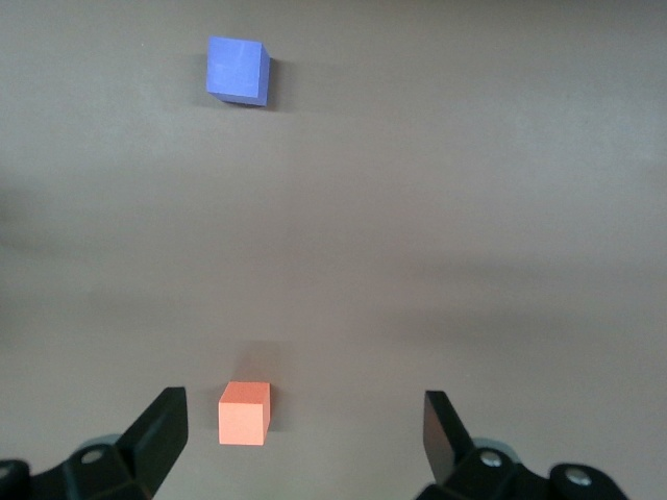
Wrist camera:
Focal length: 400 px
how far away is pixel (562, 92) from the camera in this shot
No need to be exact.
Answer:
About 52 centimetres.
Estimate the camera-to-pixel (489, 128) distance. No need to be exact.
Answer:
About 53 centimetres.
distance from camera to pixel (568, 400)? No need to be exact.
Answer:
About 61 centimetres.
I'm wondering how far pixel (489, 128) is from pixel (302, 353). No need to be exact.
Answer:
About 40 centimetres.
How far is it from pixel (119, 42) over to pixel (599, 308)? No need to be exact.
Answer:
About 75 centimetres.
